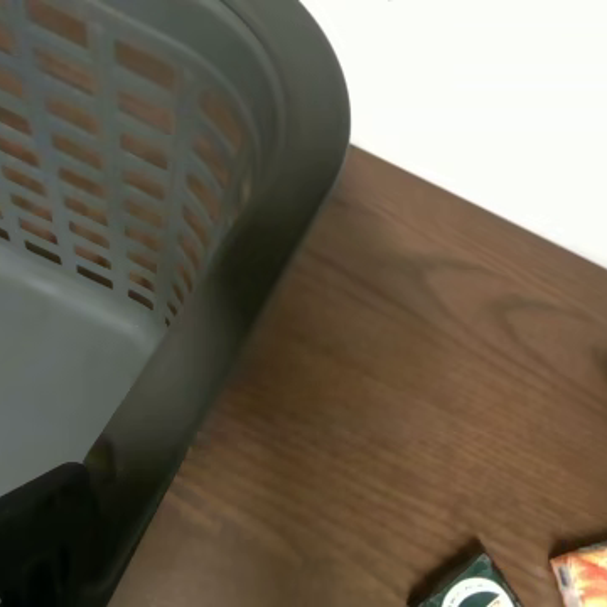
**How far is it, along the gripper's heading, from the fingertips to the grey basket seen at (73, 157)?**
19.4 cm

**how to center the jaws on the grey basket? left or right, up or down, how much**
left 13.2 cm, up 2.1 cm

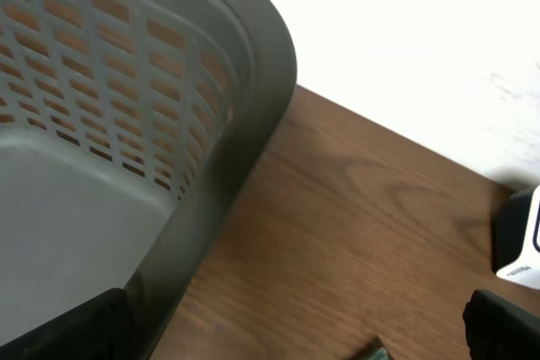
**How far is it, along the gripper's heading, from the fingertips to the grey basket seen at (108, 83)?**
18.7 cm

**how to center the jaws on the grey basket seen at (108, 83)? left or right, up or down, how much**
left 13.4 cm, up 2.9 cm

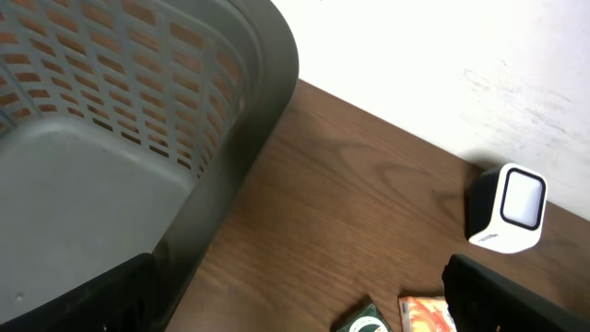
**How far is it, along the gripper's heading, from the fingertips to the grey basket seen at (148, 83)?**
19.3 cm

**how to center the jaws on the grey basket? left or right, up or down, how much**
left 12.9 cm, up 2.3 cm

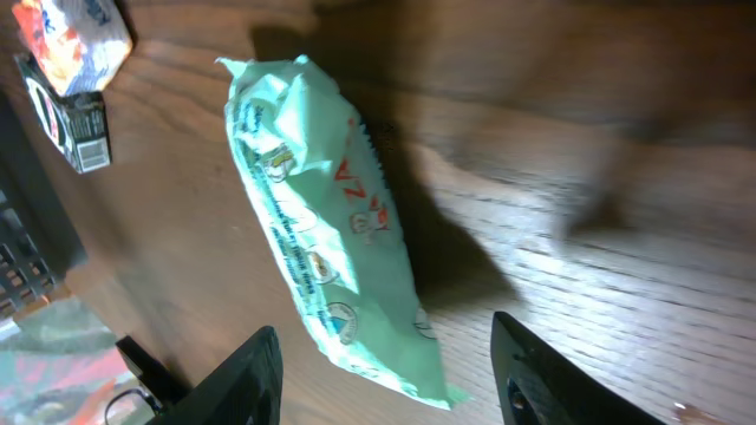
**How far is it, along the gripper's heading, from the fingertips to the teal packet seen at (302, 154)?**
1.8 cm

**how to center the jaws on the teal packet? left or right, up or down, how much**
left 1.7 cm, up 4.5 cm

